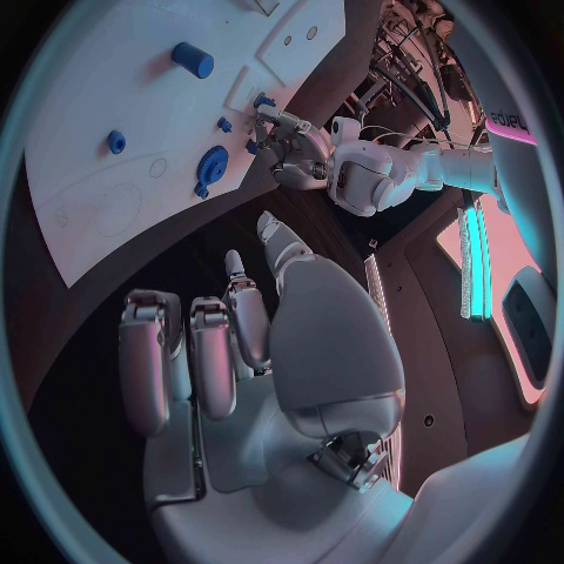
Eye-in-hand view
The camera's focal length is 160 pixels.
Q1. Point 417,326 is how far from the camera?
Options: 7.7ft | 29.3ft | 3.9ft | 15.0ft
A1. 3.9ft

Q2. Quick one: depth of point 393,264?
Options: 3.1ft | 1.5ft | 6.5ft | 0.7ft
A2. 6.5ft

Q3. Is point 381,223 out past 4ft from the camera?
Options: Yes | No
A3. Yes

